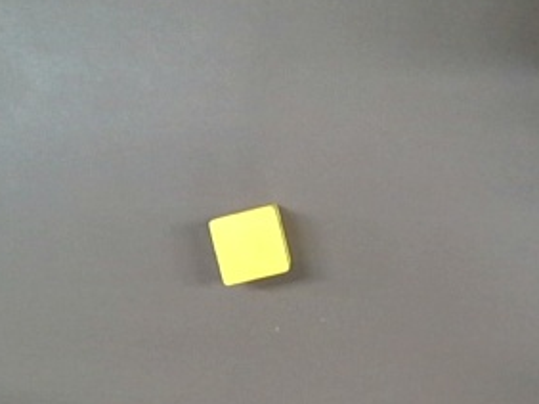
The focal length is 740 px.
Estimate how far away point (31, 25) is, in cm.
57.0
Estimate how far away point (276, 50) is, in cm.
56.4
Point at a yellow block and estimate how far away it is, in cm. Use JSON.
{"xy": [247, 240], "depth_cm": 53.7}
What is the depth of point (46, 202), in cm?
58.9
